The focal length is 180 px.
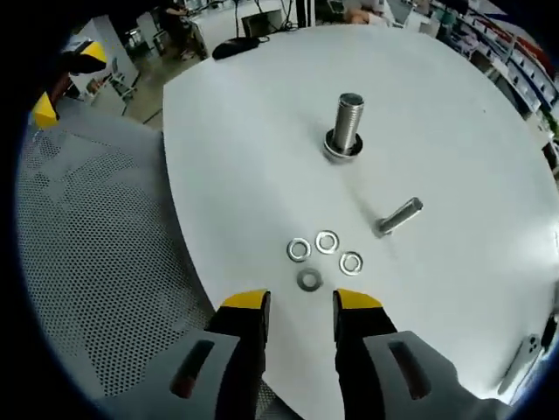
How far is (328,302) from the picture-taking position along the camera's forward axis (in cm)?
13.1

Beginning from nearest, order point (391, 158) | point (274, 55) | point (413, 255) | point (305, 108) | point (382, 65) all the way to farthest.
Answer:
point (413, 255) → point (391, 158) → point (305, 108) → point (382, 65) → point (274, 55)

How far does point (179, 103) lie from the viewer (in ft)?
0.784

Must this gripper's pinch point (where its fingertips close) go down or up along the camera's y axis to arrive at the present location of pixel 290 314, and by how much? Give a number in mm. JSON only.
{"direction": "down", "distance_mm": 27}

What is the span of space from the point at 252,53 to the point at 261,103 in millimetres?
206

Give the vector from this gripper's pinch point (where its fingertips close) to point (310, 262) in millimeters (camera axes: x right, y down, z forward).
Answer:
(2, -14, 15)

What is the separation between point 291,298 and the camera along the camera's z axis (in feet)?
0.441

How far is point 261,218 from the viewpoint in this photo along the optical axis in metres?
0.158

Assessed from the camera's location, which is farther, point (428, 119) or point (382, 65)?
point (382, 65)

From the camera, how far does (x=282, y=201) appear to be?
0.529 feet

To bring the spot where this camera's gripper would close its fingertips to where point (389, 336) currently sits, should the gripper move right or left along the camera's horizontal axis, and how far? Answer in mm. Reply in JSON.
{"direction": "right", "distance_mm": 27}

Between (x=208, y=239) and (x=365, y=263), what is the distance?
5.45 inches

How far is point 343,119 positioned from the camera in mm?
123

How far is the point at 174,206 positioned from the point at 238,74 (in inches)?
9.48

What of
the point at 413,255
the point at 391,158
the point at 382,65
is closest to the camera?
the point at 413,255

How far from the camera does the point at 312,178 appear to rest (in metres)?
0.166

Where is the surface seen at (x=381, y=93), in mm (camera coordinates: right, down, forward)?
(126, -168, 205)

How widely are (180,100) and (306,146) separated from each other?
0.263 m

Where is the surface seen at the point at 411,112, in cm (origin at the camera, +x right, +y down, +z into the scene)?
(16.3, -13.5, 19.0)

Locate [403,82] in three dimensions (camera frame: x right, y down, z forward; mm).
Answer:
(185, -216, 216)

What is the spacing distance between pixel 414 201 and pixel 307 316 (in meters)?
0.113

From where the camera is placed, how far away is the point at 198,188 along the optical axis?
0.174 m

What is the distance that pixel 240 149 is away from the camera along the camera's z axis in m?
0.185

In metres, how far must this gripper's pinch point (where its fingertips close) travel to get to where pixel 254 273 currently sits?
0.046

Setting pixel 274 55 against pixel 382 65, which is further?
pixel 274 55

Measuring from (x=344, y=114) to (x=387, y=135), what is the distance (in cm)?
9.2

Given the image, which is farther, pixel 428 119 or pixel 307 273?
pixel 428 119
